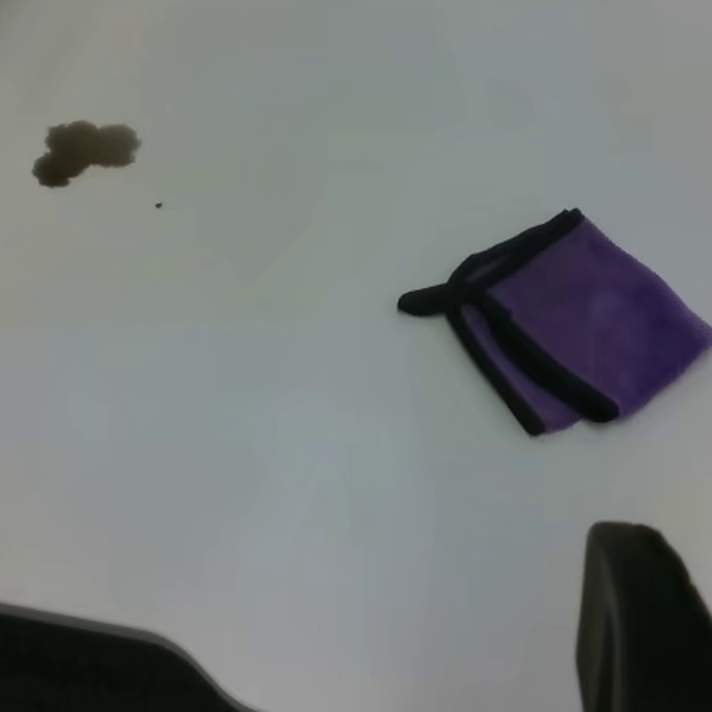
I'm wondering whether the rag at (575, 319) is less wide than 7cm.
no
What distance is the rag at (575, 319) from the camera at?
about 54.9cm
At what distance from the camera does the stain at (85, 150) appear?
about 62.1cm
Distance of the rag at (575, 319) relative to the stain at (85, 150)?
about 30.3cm
